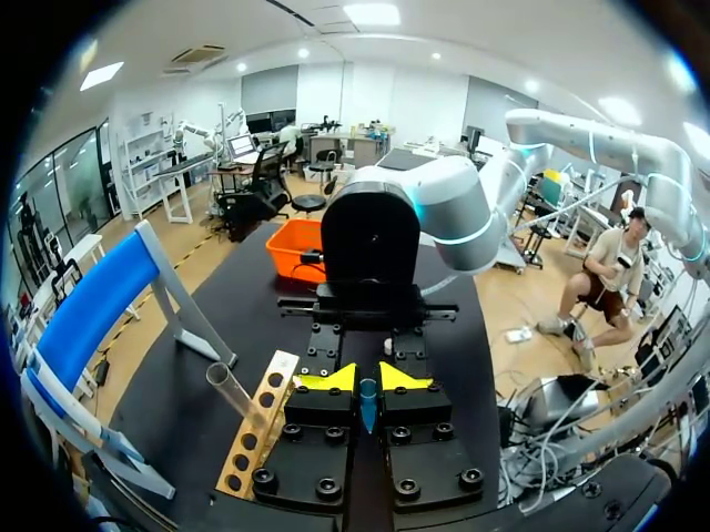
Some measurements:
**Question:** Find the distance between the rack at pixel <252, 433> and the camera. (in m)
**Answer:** Approximately 0.204 meters.

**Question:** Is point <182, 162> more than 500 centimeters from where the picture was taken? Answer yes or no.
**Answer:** No.

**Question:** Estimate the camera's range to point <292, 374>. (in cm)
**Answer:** Approximately 27.8 centimeters.

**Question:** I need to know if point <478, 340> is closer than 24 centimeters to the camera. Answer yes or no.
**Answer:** No.

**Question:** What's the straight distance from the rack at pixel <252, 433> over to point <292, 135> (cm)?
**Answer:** Approximately 453.1 centimeters.

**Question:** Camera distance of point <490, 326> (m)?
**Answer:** Approximately 1.471 meters.

